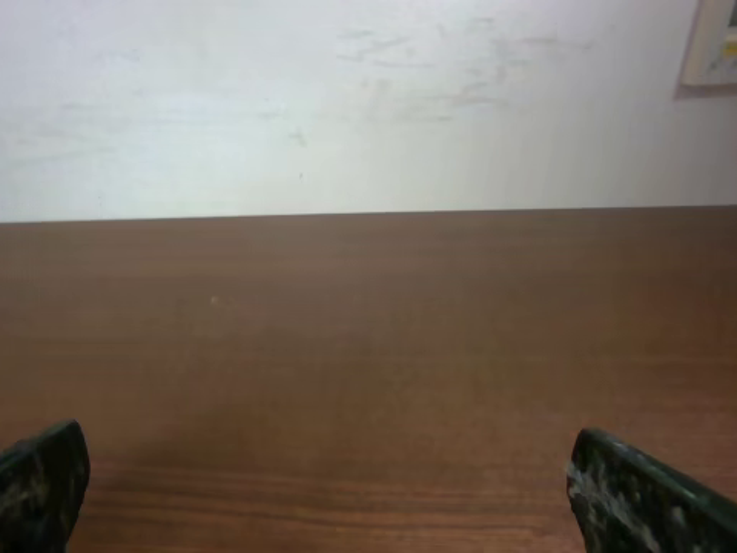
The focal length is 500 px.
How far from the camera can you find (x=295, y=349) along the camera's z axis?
0.396m

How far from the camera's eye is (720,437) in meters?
0.318

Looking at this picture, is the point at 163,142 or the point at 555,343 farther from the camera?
the point at 163,142

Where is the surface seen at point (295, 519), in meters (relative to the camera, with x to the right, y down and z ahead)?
(-0.040, 0.132, 0.268)

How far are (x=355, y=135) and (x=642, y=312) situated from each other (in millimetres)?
347

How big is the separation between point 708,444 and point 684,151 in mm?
402

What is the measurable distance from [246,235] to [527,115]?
1.144 ft

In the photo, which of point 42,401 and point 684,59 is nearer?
point 42,401

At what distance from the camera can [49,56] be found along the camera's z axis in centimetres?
53.6

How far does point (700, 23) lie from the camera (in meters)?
0.521

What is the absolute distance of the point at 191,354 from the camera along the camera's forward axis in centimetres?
39.3

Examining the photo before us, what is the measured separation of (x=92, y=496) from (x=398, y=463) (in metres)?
0.181

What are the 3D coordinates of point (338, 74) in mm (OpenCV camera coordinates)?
(-34, -224, 549)

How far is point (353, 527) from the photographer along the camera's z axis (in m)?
0.265

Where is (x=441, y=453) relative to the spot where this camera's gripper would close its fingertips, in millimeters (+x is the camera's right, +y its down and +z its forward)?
(51, 74, 213)

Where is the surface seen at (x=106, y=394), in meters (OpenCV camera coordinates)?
(-0.193, 0.087, 0.353)

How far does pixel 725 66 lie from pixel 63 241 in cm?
76.2

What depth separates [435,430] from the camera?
0.323 metres

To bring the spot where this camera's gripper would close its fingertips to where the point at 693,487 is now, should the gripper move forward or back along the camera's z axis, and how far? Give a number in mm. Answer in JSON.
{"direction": "back", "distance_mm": 22}

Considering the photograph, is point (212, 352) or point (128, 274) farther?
point (128, 274)

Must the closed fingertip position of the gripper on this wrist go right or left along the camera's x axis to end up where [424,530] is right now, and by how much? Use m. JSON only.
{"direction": "right", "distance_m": 0.036}

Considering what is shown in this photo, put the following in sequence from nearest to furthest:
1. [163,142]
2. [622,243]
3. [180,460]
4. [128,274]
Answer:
1. [180,460]
2. [128,274]
3. [622,243]
4. [163,142]

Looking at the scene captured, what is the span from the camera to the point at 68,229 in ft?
2.015

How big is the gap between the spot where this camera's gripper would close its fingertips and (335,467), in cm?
21.9

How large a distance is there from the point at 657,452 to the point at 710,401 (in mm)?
67

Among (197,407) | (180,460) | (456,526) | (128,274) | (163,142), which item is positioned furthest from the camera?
(163,142)

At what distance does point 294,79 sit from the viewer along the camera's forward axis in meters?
0.551
